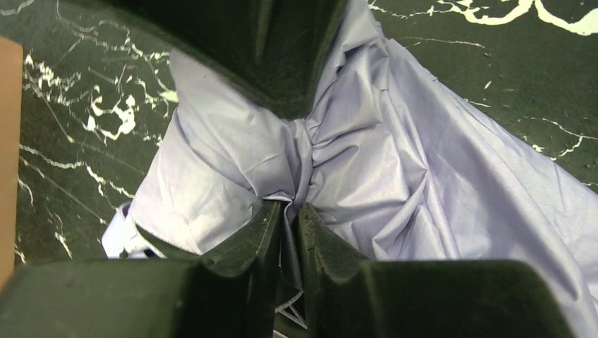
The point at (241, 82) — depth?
Roughly 9.8 cm
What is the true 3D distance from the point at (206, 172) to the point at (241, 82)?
Roughly 4.3 cm
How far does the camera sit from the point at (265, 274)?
Roughly 8.5 cm
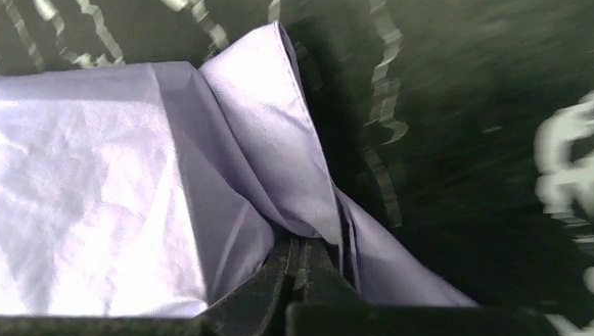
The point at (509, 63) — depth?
Roughly 9.4 cm
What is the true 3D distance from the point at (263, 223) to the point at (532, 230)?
Roughly 7.4 cm
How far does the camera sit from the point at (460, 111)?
Roughly 10.5 cm
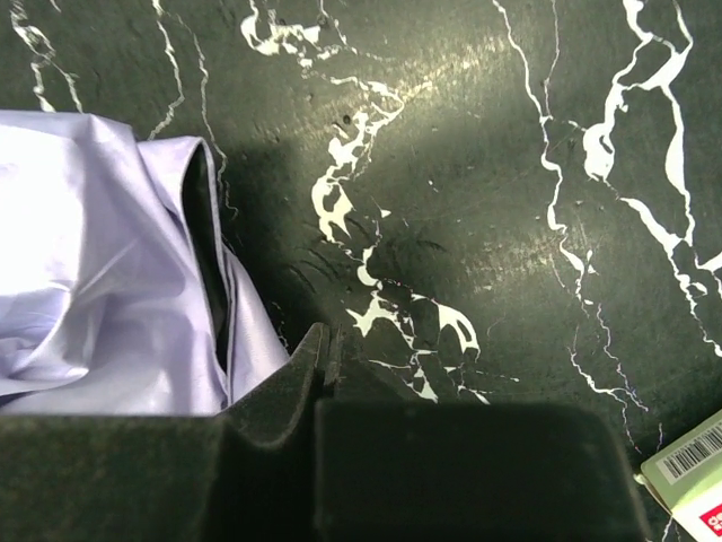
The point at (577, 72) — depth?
Roughly 18.1 cm
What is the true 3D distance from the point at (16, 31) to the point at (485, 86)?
Roughly 19.6 cm
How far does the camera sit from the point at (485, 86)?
Roughly 18.6 cm
